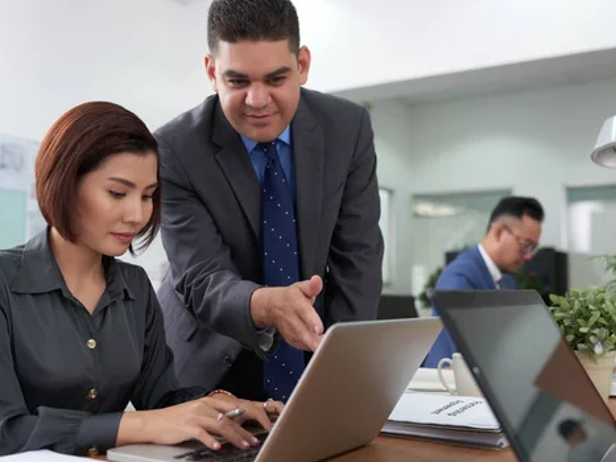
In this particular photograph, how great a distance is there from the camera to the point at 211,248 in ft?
5.00

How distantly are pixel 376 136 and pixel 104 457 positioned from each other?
583 cm

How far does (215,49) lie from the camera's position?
1434 millimetres

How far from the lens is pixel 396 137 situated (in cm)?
701

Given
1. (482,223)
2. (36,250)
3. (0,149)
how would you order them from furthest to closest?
(482,223), (0,149), (36,250)

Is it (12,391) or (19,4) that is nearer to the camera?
(12,391)

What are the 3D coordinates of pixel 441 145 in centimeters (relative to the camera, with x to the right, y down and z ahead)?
(128, -82, 711)

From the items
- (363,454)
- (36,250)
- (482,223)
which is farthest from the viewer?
(482,223)

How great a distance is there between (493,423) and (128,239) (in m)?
0.67

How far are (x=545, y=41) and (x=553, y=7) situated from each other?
17 centimetres

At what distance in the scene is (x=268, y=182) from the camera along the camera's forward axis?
158cm

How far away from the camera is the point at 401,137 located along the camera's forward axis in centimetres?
712

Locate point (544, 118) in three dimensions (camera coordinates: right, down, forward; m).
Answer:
(2.11, -1.01, 6.58)

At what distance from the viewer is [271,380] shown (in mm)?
1516

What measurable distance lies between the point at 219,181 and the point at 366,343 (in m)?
0.83

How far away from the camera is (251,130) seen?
1.46 m

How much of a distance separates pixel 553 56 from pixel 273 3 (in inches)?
95.0

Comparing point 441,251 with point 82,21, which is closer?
point 82,21

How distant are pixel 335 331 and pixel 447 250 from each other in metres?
6.47

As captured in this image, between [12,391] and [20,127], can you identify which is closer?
[12,391]

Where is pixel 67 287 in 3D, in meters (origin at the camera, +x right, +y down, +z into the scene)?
(-0.40, 0.09, 1.25)

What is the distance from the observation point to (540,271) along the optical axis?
238 inches

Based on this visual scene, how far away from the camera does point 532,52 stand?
3.52 metres
